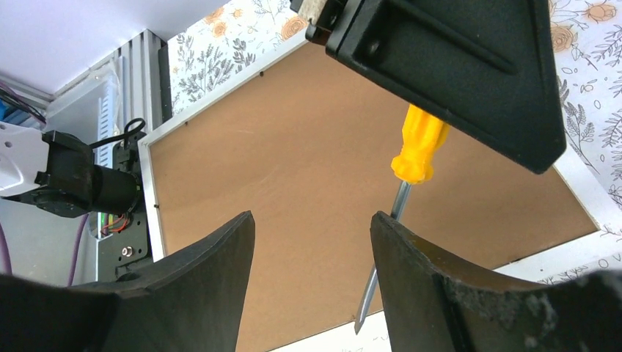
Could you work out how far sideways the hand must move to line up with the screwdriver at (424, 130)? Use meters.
Estimate: 0.043 m right.
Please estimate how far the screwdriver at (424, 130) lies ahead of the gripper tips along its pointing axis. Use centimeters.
Around 1.1 cm forward.
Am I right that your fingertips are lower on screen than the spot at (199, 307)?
No.
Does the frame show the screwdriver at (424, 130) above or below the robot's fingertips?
In the frame, the screwdriver at (424, 130) is above the robot's fingertips.
